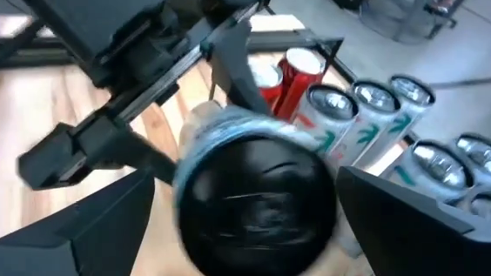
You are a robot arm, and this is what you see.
<question>Left of the end effector or right of it, where's the tall can near (429, 170)?</question>
<answer>Right</answer>
<question>how far forward must the claw go to be level with the tall can near (429, 170)
Roughly is fine.</question>
<answer>12 cm</answer>
<question>Relative to my fingertips, how far to the side is the slim can near (373, 95)? Roughly is fine.</question>
<answer>14 cm right</answer>
<question>How far does the arm still need to advance before the fingertips are even with the silver can near (325, 116)? Roughly is fine.</question>
<answer>15 cm</answer>
<question>Robot self-check: advance 15 cm in gripper direction; still short of the slim can near (373, 95)? Write 1 for yes and 0 for no.</question>
<answer>1</answer>
<question>left or right of the gripper, the silver can near (325, 116)?</question>
<answer>Right</answer>
